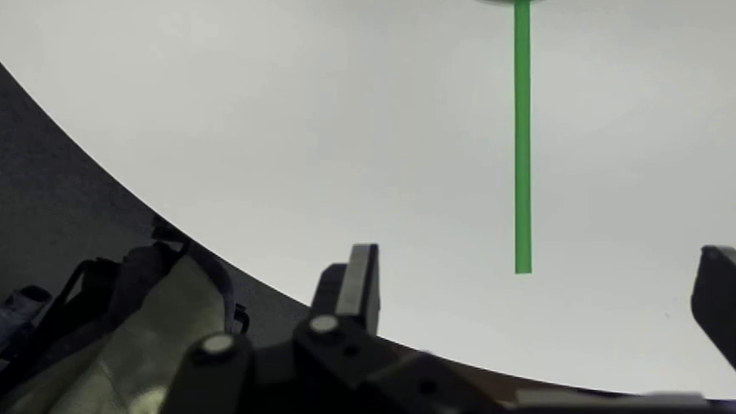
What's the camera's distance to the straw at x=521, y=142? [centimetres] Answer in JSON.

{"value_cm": 26.7}

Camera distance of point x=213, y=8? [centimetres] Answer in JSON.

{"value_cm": 47.9}

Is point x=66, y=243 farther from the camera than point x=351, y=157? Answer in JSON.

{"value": true}

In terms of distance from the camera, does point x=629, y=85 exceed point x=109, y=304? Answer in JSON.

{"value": false}

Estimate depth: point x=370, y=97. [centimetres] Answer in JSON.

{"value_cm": 50.4}

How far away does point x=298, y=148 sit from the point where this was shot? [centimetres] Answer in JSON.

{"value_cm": 58.7}

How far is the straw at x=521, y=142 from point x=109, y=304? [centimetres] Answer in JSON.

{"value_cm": 151.6}

